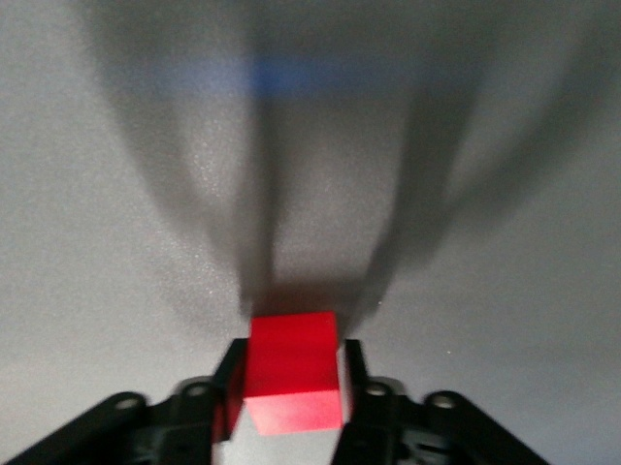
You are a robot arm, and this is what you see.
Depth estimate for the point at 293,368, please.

13.7 cm

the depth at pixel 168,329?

15.6 cm

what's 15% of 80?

12

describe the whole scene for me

Two black gripper fingers reach in from the bottom of the frame, with a bright red block between them. The surface behind is plain grey, with several dark overlapping shadows spreading toward the top. A faint blurry blue band runs across the upper part.

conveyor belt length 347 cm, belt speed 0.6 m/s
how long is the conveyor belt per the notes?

The conveyor belt is 347 cm long.

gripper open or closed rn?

Partly open, fingers around a block

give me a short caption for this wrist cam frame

A black robot gripper with a red block between its fingers over a plain grey surface.

